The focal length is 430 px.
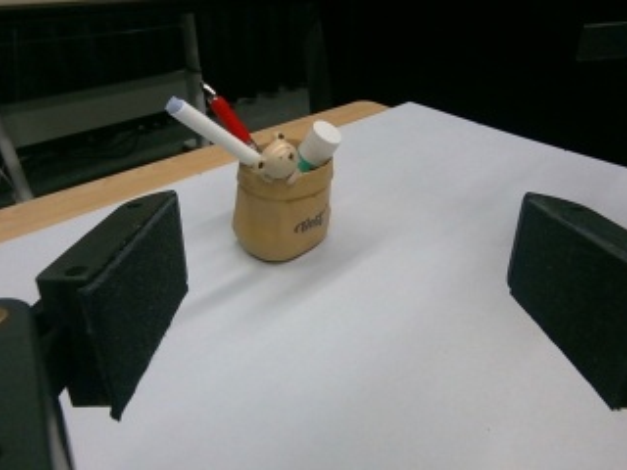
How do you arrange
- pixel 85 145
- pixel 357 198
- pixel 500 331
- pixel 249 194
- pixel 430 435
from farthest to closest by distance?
1. pixel 85 145
2. pixel 357 198
3. pixel 249 194
4. pixel 500 331
5. pixel 430 435

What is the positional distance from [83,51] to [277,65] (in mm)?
1086

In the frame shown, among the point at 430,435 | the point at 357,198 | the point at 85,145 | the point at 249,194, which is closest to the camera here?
the point at 430,435

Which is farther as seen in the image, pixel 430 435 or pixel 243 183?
pixel 243 183

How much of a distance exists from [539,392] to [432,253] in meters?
0.142

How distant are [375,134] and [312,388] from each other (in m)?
0.420

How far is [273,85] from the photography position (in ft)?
8.482

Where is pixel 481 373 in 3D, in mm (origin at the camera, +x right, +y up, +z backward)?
(106, -88, -268)

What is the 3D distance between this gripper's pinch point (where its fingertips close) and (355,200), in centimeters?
33.7

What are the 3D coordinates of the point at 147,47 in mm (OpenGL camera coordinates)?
(-773, 875, -1986)

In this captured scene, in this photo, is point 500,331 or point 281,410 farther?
point 500,331

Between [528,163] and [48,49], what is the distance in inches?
74.61

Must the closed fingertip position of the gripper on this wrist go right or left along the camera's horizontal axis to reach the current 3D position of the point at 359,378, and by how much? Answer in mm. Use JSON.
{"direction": "right", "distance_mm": 23}

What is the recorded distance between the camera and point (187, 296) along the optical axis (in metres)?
0.320

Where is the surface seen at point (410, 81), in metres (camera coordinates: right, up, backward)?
(0.281, 0.446, -1.229)

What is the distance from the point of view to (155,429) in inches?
9.17

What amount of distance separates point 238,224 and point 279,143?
85 millimetres

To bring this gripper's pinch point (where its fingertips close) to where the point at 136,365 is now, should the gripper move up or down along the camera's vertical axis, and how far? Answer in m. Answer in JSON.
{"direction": "down", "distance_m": 0.029}

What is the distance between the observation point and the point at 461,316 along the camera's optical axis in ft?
1.009

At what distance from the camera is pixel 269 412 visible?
24.4cm

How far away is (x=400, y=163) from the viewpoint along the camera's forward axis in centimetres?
51.6

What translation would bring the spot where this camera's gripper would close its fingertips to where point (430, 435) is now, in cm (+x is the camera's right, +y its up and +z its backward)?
(5.9, -11.6, -12.6)

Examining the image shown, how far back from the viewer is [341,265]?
35.5cm

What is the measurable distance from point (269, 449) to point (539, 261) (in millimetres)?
185

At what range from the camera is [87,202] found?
456 mm

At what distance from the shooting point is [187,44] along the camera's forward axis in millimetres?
1679

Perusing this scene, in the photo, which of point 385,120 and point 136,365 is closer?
point 136,365
